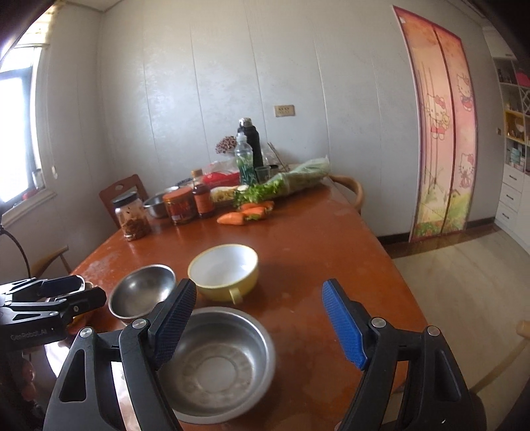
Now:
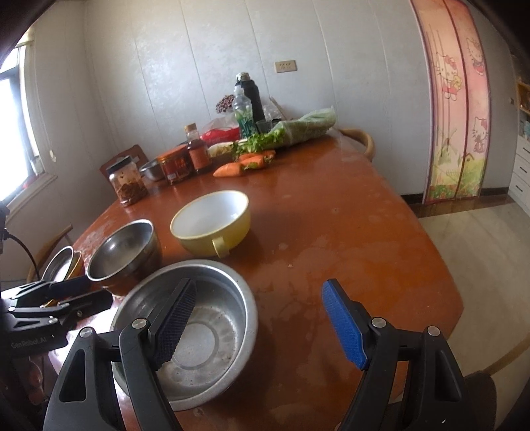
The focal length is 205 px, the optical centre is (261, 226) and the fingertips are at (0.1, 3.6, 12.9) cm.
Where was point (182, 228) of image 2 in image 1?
[199, 275]
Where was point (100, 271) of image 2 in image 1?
[122, 308]
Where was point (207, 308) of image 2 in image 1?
[226, 345]
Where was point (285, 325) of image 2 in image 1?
[291, 357]
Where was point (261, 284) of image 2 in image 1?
[270, 326]
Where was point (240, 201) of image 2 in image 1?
[250, 256]
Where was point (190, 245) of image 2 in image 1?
[209, 292]
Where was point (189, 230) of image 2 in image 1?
[206, 279]
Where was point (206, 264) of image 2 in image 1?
[224, 310]
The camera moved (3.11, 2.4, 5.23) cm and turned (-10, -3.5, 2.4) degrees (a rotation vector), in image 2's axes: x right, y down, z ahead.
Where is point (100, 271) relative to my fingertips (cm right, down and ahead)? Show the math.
Match in image 1: (122, 308)
Lens distortion: too large to triangulate
Depth ~ 21.2 cm
Right of the camera ~ -22.0 cm
Down from the camera ~ 6.1 cm
From the fingertips = (right, down, depth) - fingertips = (-22.0, 6.1, 21.2) - (0.1, 3.6, 12.9) = (-22.1, 2.5, 8.3) cm
Would the fingertips close on that exact spot? no
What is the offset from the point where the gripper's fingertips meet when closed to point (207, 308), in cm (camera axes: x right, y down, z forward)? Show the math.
Match in image 1: (226, 345)
Lens distortion: large, but it has little effect on this depth
Without the rotation = (226, 345) rotated by (10, 3.5, -2.4) degrees = (245, 301)
Shift in x = 245 - 207 = 38 px
Pixels from centre = 245 - 261 = -16 px
Depth = (focal length * move right - pixels from centre * move ahead) / shift = (205 * 3.11 - (-16) * 5.23) / 38 = (637.55 - (-83.68)) / 38 = 721.23 / 38 = 19.0 cm
Right of the camera ~ -5.4 cm
Down from the camera ~ 8.2 cm
From the fingertips = (right, down, depth) - fingertips = (-5.4, 8.2, 19.0) - (0.1, 3.6, 12.9) = (-5.5, 4.6, 6.1) cm
Would the fingertips close on that exact spot? no
